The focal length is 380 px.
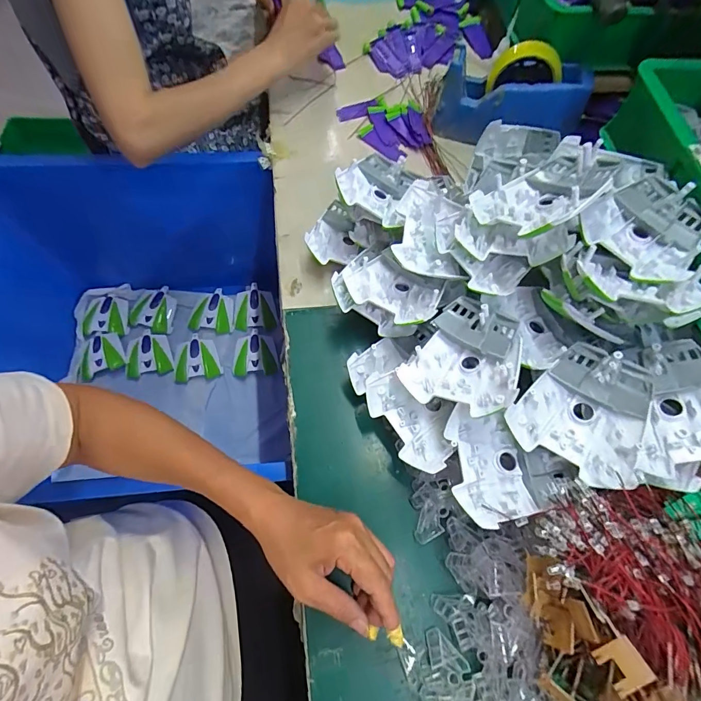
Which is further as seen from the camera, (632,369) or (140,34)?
(140,34)

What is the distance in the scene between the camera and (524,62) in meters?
0.490

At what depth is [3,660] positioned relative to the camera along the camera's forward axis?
0.194m

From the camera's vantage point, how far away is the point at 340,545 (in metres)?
0.293

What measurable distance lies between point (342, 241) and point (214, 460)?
28.8cm

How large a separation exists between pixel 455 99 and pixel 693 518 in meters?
0.546

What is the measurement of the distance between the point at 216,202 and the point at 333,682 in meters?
0.616

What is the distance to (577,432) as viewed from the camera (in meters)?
0.328

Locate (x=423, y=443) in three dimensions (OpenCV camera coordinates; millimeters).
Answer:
(68, 86, 354)

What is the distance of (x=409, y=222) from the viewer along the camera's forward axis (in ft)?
1.281

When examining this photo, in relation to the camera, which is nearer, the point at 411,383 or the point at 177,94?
the point at 411,383

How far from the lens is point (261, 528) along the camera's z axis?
31.6cm

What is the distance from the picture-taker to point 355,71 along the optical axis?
0.622 metres

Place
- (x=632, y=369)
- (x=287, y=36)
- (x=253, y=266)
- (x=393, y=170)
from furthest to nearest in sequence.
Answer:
(x=253, y=266) → (x=287, y=36) → (x=393, y=170) → (x=632, y=369)

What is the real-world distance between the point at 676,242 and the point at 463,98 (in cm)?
34.6

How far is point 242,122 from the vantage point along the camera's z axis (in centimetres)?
72.2

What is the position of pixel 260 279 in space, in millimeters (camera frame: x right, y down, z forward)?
(-198, -157, 842)

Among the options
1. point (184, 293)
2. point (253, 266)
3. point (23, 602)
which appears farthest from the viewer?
point (184, 293)

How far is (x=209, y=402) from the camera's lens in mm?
793

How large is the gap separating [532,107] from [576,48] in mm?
85

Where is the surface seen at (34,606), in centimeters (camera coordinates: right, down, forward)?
(-18.4, 15.0, 22.3)

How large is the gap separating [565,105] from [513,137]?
12.0cm

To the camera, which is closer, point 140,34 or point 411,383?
point 411,383
